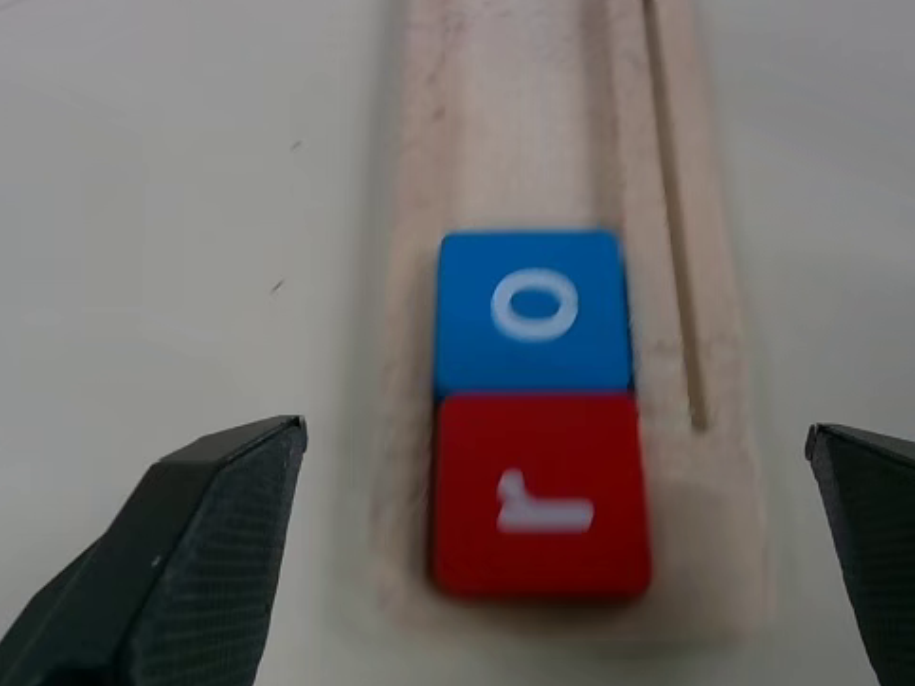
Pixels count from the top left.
1. the blue block at pixel x=533, y=302 how wide
(in inches) Reply in plain English.
The physical width of the blue block at pixel x=533, y=302 comes out to 1.3 in.
2. Which one is more distant from the lens: the wooden tray at pixel x=557, y=82 or the blue block at pixel x=533, y=302? Reply in plain English.
Between the wooden tray at pixel x=557, y=82 and the blue block at pixel x=533, y=302, the more distant from the lens is the wooden tray.
